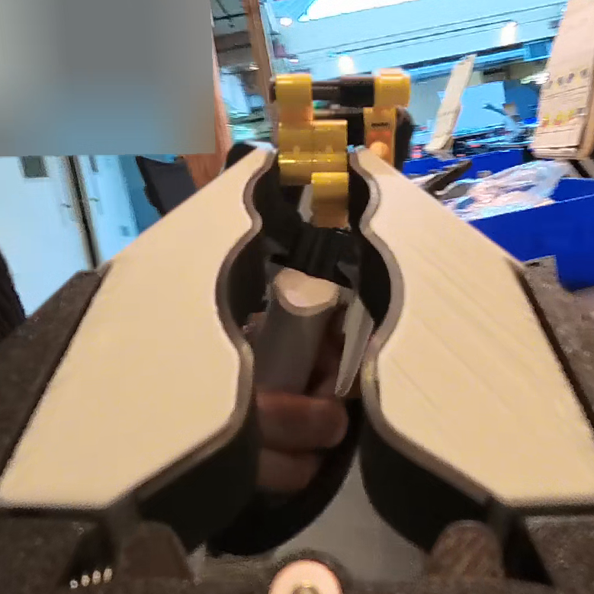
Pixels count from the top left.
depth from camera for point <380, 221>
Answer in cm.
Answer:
The camera is 10.6 cm from point <380, 221>.
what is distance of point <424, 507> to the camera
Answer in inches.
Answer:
I'd say 3.0 in.
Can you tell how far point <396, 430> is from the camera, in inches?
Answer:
Its depth is about 2.9 in.
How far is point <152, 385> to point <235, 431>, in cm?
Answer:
Close to 1.3 cm.
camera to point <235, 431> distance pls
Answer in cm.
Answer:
Somewhere near 7.4 cm.
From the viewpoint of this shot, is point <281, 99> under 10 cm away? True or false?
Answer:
False
